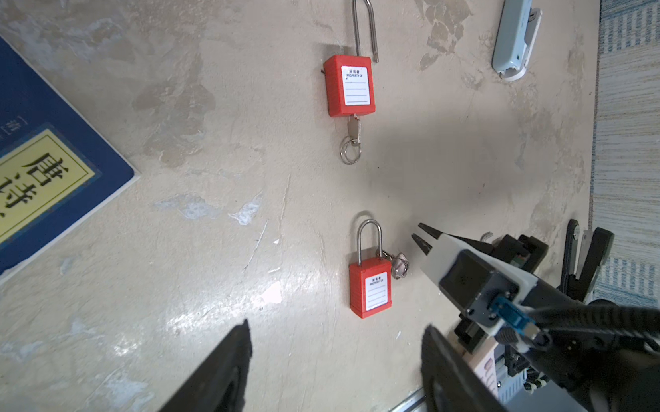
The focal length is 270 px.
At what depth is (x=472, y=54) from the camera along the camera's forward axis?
33.0 cm

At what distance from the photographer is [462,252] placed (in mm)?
167

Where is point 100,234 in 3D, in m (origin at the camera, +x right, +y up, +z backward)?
(-0.142, -0.016, -0.172)

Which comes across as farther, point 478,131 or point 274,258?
point 478,131

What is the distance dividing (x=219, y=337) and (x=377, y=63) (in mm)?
267

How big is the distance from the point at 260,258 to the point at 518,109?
428 mm

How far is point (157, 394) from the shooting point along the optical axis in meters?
0.201

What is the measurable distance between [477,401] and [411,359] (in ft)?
1.012

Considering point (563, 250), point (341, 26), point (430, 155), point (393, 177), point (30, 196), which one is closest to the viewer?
point (30, 196)

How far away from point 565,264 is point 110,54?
0.750 meters

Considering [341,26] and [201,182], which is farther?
[341,26]

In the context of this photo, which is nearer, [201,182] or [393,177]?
[201,182]

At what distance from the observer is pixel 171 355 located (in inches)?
7.94

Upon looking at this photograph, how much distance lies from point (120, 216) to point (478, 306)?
0.759 ft

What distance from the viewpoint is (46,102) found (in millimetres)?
142

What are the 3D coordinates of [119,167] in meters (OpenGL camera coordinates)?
(-0.120, 0.021, -0.156)

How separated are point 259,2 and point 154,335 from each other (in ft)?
0.785

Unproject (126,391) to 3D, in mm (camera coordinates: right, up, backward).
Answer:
(-136, -116, -191)

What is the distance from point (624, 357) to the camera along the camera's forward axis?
149mm

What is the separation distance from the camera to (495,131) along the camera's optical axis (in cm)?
37.3

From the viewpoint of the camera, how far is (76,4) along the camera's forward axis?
5.96 inches

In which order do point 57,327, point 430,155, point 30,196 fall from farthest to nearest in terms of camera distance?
point 430,155, point 57,327, point 30,196

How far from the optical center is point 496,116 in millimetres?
371
